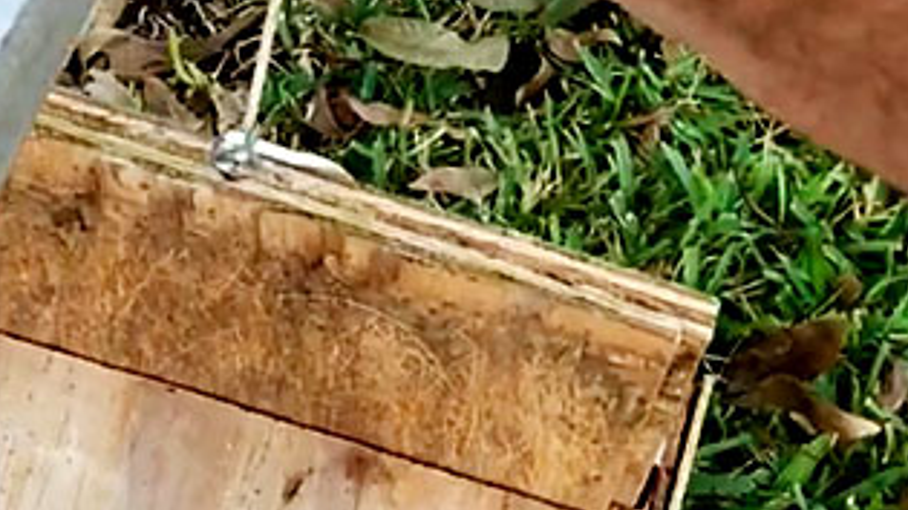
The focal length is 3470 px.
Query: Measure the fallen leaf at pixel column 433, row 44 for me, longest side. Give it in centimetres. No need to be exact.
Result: Best guess, 8 centimeters.
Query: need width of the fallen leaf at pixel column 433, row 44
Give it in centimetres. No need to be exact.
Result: roughly 2 centimeters
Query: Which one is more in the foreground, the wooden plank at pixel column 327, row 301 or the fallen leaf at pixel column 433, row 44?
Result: Going with the wooden plank.
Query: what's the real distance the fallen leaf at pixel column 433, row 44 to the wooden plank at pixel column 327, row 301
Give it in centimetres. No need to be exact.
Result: Just about 45 centimeters.
